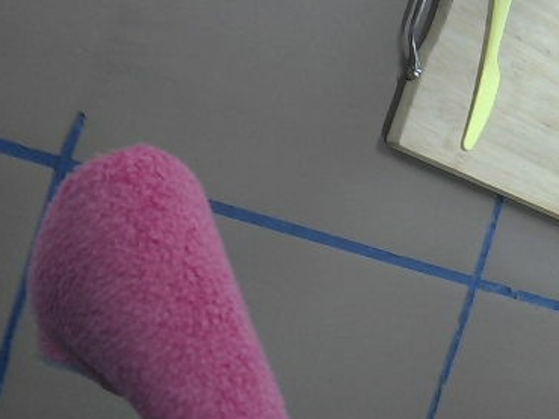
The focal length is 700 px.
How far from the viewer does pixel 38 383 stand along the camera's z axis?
49.7 centimetres

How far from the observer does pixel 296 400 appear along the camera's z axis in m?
0.606

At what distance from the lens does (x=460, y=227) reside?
0.661 meters

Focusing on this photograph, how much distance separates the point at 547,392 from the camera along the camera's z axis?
2.461ft

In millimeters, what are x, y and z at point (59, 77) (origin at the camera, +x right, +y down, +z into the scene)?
(-151, -91, 474)

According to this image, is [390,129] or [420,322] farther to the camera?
[420,322]

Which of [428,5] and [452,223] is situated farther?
[452,223]

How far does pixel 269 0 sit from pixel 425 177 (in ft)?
0.694

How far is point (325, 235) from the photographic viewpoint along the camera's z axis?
1.950 ft

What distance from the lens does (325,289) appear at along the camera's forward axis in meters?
0.603

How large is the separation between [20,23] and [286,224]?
0.253 m

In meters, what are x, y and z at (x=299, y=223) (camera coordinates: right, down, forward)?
(0.017, 0.011, 0.581)

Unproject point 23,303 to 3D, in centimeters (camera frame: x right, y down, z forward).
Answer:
(-18.1, 6.6, 48.4)

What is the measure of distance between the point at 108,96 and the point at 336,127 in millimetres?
192

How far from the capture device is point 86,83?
1.583ft

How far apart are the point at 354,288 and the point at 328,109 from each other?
0.156 meters

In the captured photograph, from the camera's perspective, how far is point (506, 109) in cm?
64.5

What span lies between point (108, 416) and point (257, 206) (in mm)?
199

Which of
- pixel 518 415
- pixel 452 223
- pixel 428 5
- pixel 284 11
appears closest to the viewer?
pixel 284 11

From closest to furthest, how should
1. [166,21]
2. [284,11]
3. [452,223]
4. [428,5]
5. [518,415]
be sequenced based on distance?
1. [166,21]
2. [284,11]
3. [428,5]
4. [452,223]
5. [518,415]

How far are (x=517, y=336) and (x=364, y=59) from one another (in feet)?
1.073

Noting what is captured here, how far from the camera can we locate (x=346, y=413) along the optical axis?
633mm

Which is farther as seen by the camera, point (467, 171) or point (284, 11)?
point (467, 171)
